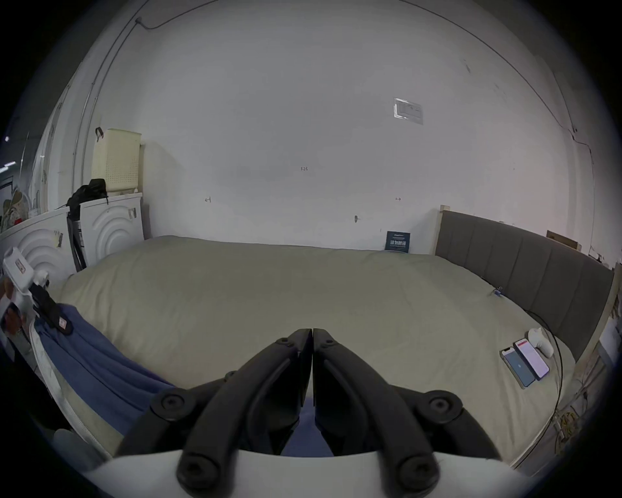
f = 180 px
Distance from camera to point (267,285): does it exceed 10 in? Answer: yes
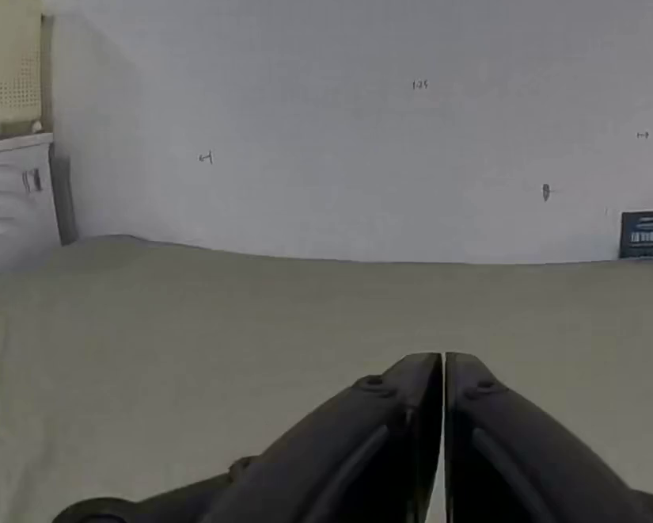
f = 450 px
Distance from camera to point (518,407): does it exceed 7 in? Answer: no
